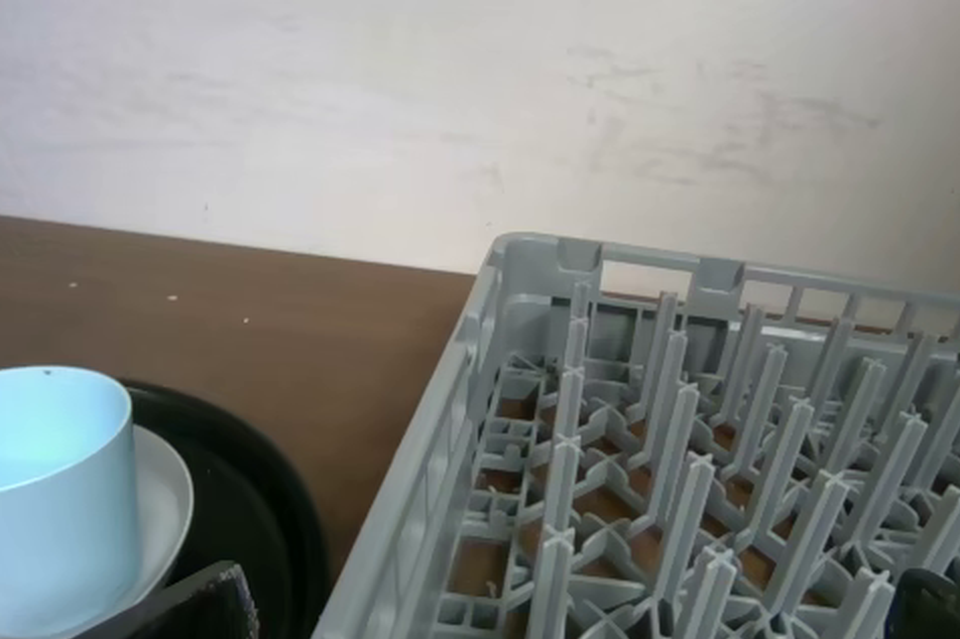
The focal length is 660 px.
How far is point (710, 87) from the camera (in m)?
0.535
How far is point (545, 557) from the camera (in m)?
0.227
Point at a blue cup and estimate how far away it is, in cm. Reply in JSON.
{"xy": [31, 531], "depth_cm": 21.0}
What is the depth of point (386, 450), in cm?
38.7
